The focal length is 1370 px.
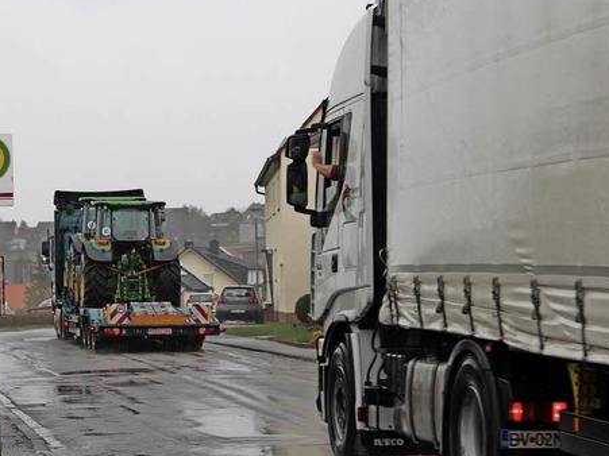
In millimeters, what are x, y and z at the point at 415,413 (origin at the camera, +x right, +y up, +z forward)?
(798, -1338, 9891)

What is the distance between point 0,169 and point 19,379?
12.4 metres

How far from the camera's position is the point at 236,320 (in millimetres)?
60289

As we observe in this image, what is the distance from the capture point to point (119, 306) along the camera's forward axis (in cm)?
3107

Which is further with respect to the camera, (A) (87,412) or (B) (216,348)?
(B) (216,348)

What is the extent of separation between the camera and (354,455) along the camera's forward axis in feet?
37.7

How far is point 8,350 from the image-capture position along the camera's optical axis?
33654 millimetres

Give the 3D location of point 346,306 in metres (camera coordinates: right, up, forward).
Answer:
(0.35, -0.66, 11.43)

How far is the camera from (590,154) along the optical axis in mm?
6842

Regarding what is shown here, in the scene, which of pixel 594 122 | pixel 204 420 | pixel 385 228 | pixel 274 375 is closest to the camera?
pixel 594 122

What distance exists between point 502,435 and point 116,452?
5456mm

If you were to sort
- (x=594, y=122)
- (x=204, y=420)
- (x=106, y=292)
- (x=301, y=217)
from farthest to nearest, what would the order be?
(x=301, y=217), (x=106, y=292), (x=204, y=420), (x=594, y=122)

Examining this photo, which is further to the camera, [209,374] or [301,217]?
[301,217]

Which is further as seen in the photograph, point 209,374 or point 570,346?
point 209,374

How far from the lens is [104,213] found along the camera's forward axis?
33.1m

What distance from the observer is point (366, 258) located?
35.5 feet

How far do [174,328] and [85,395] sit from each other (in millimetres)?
12236

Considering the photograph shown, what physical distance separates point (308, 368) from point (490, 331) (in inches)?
677

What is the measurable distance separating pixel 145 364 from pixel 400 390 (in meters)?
16.5

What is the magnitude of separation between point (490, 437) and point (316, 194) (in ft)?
15.2

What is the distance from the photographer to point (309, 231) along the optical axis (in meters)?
59.1

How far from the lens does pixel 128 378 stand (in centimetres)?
2258

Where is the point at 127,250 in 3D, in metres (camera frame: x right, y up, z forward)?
(-4.27, -0.54, 33.06)
